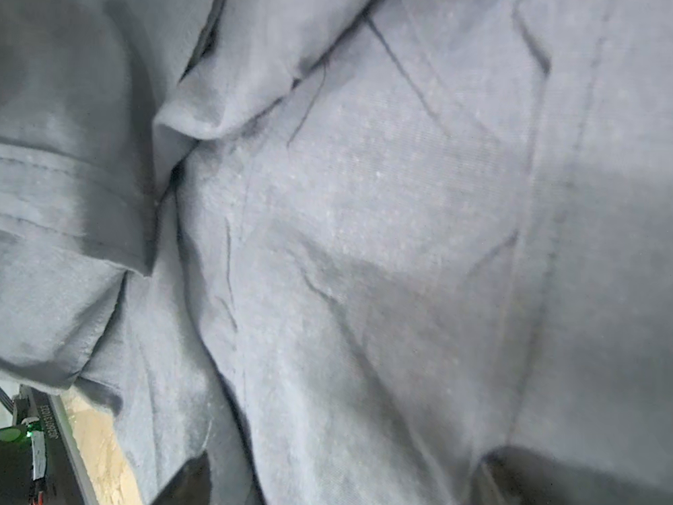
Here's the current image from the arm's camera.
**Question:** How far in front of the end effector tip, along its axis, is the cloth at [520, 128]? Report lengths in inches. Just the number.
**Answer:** 1.0

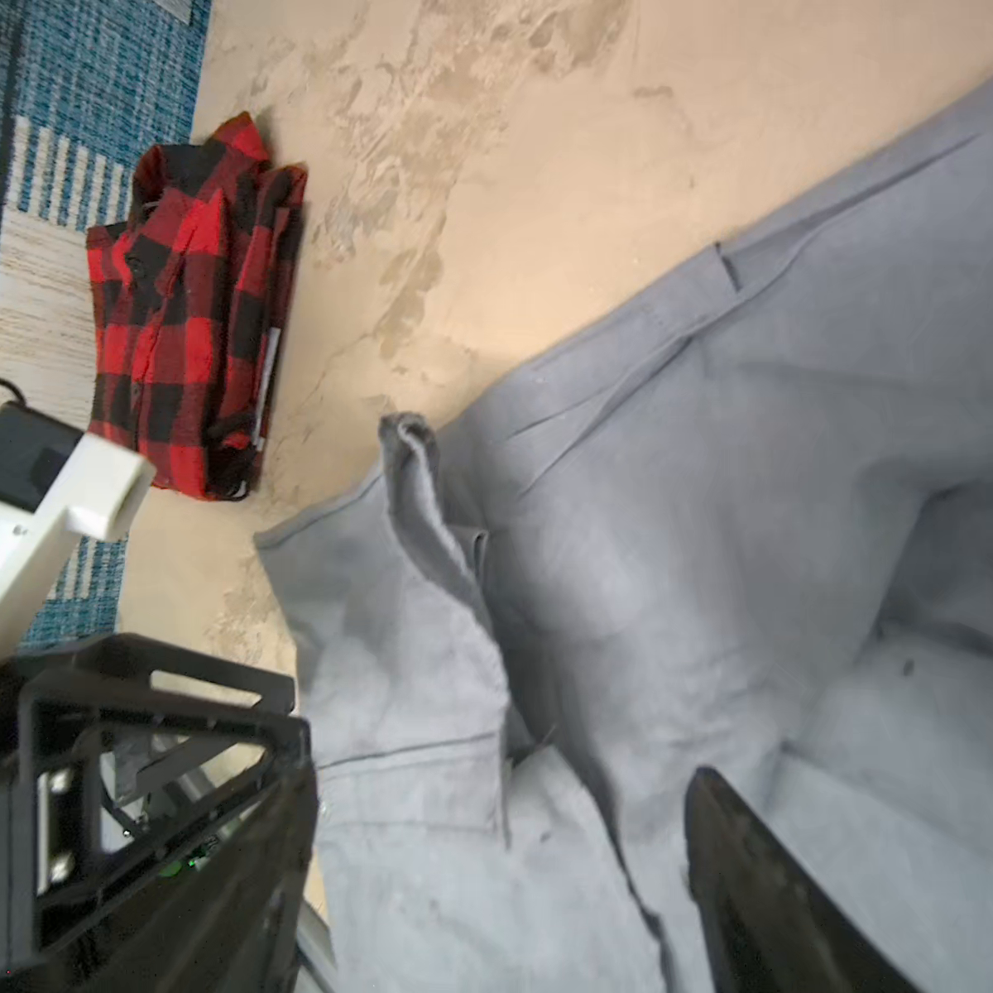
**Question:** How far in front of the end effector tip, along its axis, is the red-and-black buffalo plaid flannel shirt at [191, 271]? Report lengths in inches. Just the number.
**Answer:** 12.0

